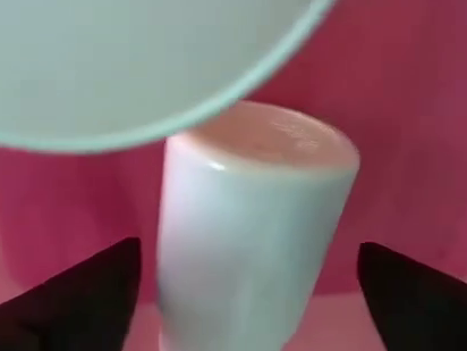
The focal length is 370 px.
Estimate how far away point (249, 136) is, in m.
0.083
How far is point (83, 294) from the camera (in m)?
0.075
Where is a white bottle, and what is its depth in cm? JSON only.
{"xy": [254, 239], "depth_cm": 7.8}
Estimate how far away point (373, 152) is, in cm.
10.9
